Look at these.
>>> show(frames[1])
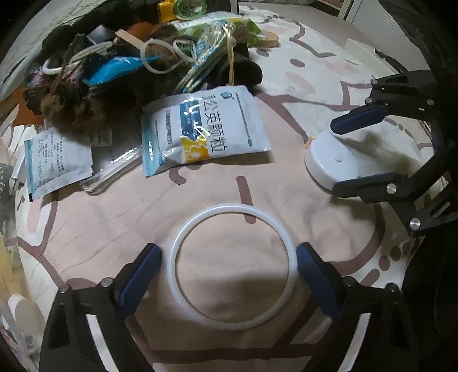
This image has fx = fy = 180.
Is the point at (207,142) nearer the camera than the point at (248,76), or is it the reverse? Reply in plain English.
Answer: I'd say the point at (207,142).
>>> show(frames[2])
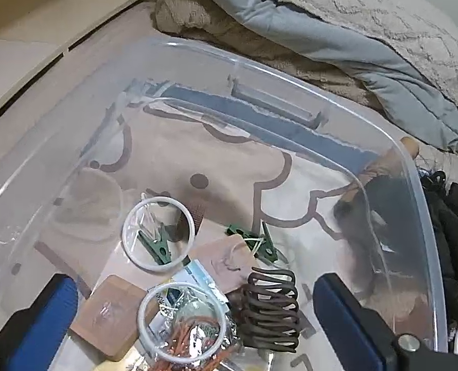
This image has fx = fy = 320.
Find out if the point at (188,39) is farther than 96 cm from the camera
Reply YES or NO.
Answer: NO
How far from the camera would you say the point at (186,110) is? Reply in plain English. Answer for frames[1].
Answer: About 11.9 cm.
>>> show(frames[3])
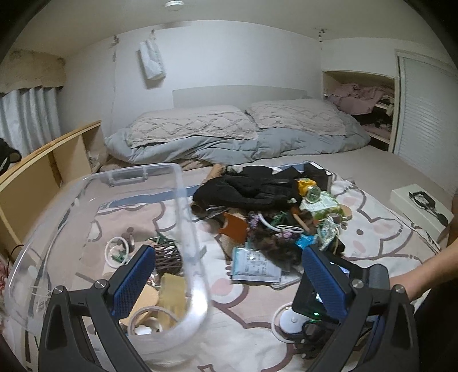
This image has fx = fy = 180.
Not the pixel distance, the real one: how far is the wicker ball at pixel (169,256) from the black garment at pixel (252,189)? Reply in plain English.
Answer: About 22.7 cm, straight-line.
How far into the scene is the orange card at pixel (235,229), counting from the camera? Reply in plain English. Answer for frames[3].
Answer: 35.4 cm, roughly.
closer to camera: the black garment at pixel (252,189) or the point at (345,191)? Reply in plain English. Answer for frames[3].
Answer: Should be the black garment at pixel (252,189).
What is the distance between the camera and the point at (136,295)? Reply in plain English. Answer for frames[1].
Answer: The point at (136,295) sits about 7.1 cm away.
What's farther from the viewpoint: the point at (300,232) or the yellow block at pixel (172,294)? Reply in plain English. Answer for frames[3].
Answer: The point at (300,232) lies farther out.
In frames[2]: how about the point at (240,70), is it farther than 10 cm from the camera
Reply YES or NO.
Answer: YES
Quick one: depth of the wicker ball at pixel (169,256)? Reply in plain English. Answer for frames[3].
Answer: Its depth is about 34.3 cm.
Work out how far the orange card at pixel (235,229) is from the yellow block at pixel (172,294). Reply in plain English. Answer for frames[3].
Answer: approx 17.8 cm
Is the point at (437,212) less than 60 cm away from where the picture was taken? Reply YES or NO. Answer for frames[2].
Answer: YES
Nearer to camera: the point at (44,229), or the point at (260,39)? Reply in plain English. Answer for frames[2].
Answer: The point at (44,229) sits closer.
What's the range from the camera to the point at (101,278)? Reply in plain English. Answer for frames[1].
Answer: Approximately 9.7 cm.
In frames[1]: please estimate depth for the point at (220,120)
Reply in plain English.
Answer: Depth: 11.9 cm.
